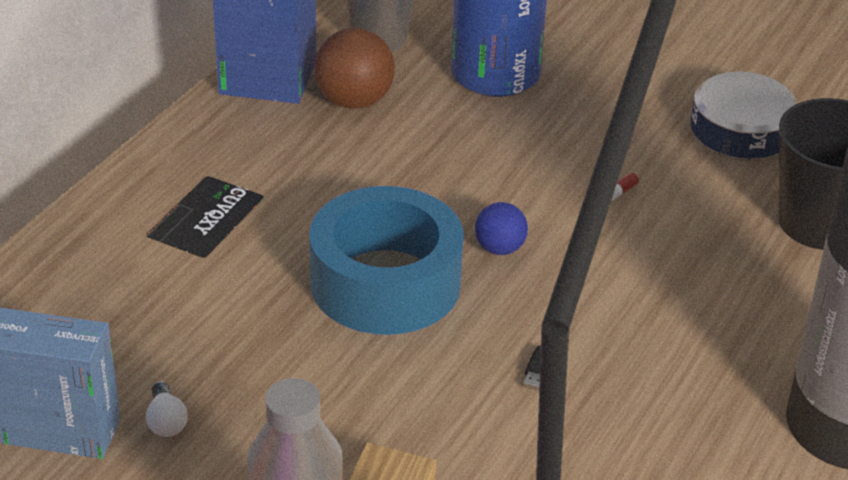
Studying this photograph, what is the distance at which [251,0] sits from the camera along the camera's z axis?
1345mm

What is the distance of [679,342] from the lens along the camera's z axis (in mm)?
1190

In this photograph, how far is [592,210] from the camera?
0.732 meters

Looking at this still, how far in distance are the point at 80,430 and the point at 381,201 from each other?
0.943 feet

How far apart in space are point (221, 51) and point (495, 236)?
1.005 ft

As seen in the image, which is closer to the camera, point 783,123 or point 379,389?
point 379,389

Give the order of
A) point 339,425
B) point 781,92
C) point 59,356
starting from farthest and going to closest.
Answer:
point 781,92, point 339,425, point 59,356

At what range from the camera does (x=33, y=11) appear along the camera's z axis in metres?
1.329

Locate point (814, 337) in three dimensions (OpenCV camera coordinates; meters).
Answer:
(0.249, 0.062, 1.068)

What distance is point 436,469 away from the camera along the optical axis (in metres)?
1.091

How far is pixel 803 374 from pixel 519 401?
0.190m

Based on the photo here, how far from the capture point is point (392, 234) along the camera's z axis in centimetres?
125.0

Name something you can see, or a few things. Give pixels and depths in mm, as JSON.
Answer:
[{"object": "ball", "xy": [501, 228], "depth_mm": 1232}]

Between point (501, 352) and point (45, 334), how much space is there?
31.9 centimetres

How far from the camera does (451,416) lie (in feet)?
3.701

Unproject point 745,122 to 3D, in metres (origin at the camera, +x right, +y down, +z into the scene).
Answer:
(0.258, -0.094, 1.340)

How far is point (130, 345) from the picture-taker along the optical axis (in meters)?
1.173

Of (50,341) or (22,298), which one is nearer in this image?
(50,341)
